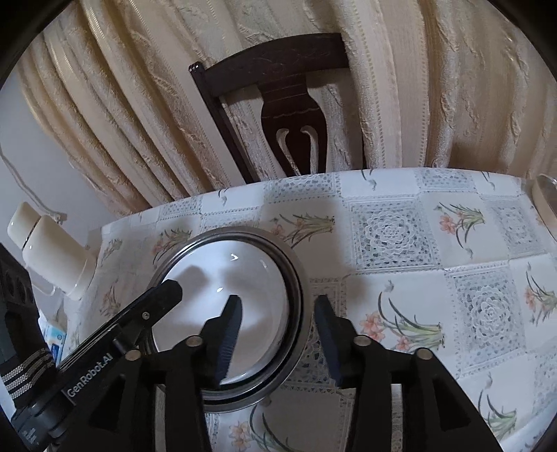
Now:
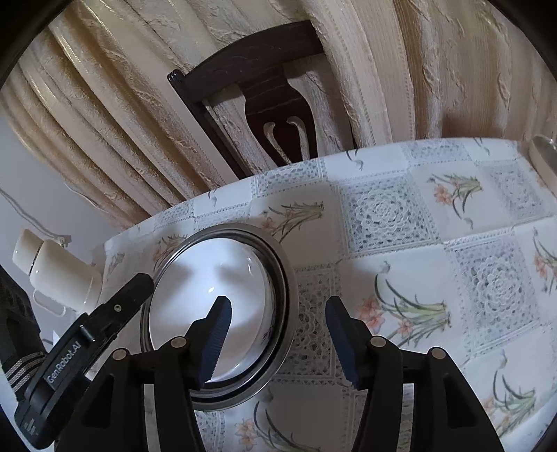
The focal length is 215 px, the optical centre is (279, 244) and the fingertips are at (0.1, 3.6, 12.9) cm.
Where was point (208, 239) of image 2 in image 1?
[221, 240]
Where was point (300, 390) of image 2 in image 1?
[300, 396]
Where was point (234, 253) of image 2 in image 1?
[248, 257]
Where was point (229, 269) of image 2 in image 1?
[241, 272]
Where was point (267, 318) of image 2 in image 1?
[282, 325]
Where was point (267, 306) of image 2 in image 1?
[282, 313]
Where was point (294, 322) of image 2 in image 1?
[305, 331]
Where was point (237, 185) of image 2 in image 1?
[250, 188]
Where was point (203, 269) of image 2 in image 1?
[214, 268]
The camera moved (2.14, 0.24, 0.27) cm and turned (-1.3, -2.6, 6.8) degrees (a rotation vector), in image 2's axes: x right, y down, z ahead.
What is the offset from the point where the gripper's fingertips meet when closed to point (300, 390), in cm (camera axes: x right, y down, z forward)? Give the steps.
Same point in image 1: (300, 396)
Lens distortion: too large to triangulate
Estimated depth ≈ 14.7 cm
Right of the camera ≈ 1.8 cm
Down from the camera ≈ 12.0 cm
From the fingertips = (right, down, depth) − fingertips = (1.8, 12.0, 14.7) − (0.1, 3.6, 12.9) = (1.7, 8.4, 1.8) cm
Between the fingers? no
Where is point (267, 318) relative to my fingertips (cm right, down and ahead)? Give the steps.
Same point in image 1: (282, 325)
Lens distortion: small
Without the rotation = (282, 325) rotated by (1.3, 2.6, -6.8) degrees = (301, 318)
Parallax in x = 301 − 267 = 34 px
Pixels from centre = 301 − 279 = 22 px
Depth = (focal length × move right − pixels from centre × move ahead) ÷ parallax = (215 × 2.14 − 22 × 0.27) ÷ 34 = (460.1 − 5.94) ÷ 34 = 454.16 ÷ 34 = 13.4 cm
Right of the camera ≈ -0.8 cm
Down from the camera ≈ 4.8 cm
From the fingertips = (right, down, depth) − fingertips = (-0.8, 4.8, 13.4) − (0.1, 3.6, 12.9) = (-0.9, 1.2, 0.5) cm
Between the fingers? maybe
